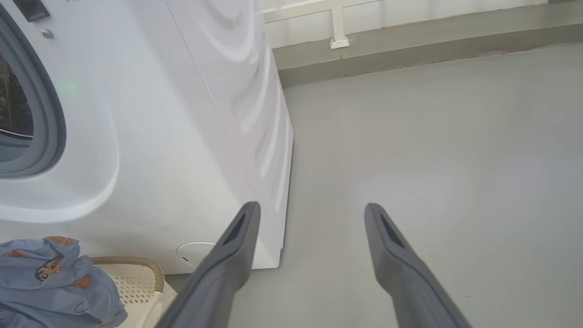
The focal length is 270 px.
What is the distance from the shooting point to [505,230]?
0.46m

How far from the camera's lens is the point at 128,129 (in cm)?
28.5

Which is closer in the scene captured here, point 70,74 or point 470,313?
point 70,74

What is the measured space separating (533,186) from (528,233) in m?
0.13

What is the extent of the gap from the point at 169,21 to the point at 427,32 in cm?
108.2

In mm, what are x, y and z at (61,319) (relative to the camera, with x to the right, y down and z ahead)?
(-298, 201, 326)

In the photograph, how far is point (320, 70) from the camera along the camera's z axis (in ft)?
3.45

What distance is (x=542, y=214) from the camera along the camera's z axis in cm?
46.1

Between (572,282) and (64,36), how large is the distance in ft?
2.36

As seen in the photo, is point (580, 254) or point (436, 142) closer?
point (580, 254)

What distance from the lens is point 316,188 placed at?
64.8cm

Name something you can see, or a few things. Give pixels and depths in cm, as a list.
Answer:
- low grey kerb (443, 38): 95.7 cm

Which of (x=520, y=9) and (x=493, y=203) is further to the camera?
(x=520, y=9)

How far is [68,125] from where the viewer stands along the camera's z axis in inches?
12.27

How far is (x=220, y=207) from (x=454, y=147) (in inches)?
23.29

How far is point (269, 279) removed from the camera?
1.613 ft

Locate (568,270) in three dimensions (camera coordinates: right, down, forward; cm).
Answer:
(45.2, 17.1, 37.8)

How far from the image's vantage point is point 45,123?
0.31 metres
